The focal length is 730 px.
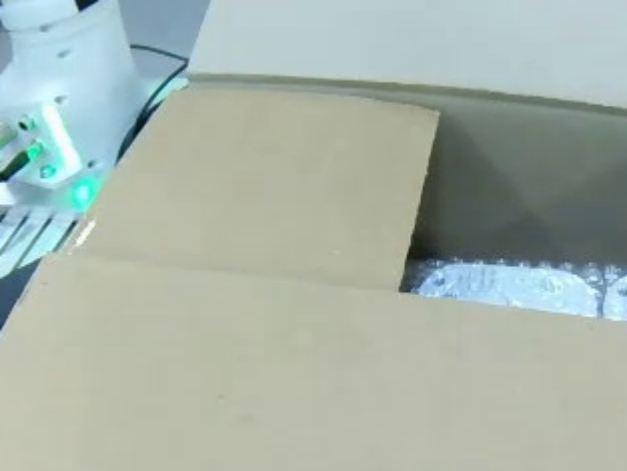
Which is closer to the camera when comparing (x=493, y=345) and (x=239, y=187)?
(x=493, y=345)

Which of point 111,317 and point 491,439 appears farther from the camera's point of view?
point 111,317

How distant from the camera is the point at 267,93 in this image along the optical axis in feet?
1.054

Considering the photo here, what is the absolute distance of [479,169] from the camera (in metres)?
0.326

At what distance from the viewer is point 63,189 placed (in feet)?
2.262

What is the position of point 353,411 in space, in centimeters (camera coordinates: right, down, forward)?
(1.0, 4.5, 18.4)

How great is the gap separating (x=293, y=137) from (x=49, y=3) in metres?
0.417

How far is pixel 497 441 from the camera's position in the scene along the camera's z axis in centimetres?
17.2

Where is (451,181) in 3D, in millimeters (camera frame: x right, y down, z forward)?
(63, -26, 333)

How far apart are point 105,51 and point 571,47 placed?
483 millimetres

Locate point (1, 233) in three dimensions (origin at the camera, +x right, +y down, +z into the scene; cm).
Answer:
(-30.7, -1.0, 67.5)

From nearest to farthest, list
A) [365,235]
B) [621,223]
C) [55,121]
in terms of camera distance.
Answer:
[365,235], [621,223], [55,121]

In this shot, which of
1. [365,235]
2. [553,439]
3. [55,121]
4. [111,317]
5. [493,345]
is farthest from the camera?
[55,121]

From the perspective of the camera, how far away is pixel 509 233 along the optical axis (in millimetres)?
345

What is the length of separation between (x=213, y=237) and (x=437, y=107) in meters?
0.120

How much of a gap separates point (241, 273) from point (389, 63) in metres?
0.130

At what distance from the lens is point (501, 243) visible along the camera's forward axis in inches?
13.79

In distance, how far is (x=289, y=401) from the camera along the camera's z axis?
0.618 feet

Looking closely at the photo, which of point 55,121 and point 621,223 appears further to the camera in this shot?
point 55,121

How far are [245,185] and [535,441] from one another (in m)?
0.145

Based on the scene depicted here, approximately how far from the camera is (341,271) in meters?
0.229

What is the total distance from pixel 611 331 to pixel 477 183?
14.8 cm

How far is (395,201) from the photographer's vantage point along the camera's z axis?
0.255m
